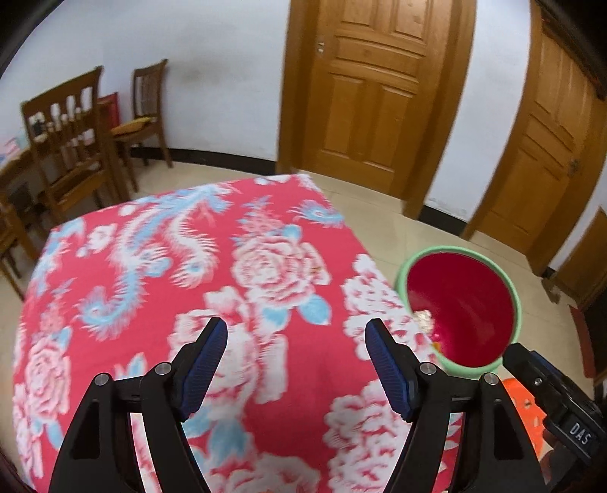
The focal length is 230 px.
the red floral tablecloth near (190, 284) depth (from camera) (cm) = 25.3
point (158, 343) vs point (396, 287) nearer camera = point (158, 343)
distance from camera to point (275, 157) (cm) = 145.0
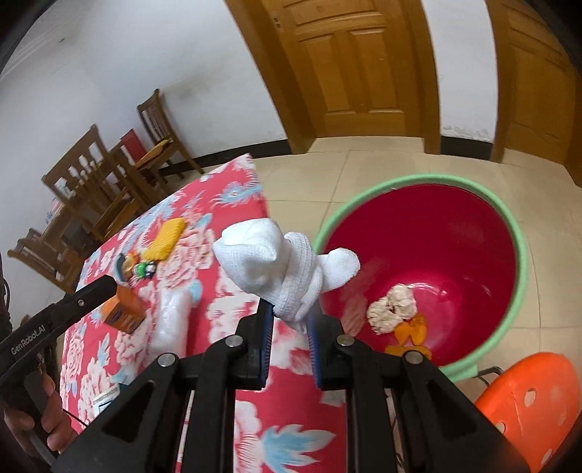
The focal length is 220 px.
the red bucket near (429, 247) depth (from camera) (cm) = 32.7
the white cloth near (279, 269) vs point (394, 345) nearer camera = white cloth near (279, 269)
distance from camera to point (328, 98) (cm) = 124.8
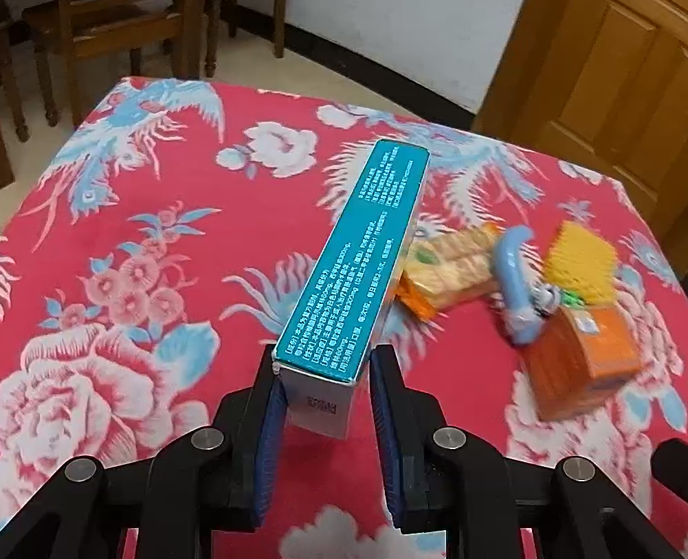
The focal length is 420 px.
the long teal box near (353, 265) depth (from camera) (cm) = 10.9
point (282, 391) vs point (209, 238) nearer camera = point (282, 391)
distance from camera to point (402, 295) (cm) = 23.3
